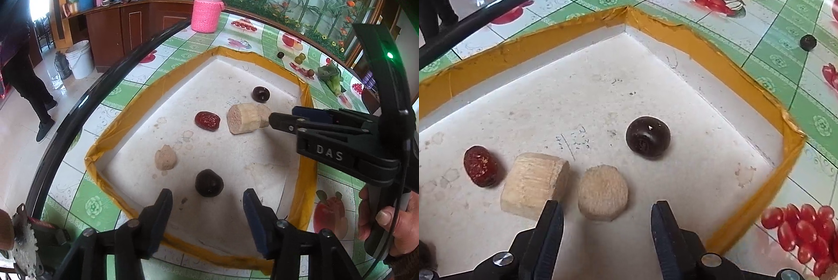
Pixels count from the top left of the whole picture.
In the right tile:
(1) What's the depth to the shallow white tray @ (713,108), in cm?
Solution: It's roughly 19.4 cm from the lens.
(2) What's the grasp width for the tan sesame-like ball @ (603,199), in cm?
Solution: About 2.9 cm across.
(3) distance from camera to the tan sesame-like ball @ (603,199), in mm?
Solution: 144 mm, roughly.
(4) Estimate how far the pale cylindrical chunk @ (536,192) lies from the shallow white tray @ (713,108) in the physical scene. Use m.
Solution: roughly 0.141 m
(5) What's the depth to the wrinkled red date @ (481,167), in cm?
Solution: It's roughly 15.2 cm from the lens.
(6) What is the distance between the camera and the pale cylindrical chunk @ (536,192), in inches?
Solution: Close to 5.2 in.
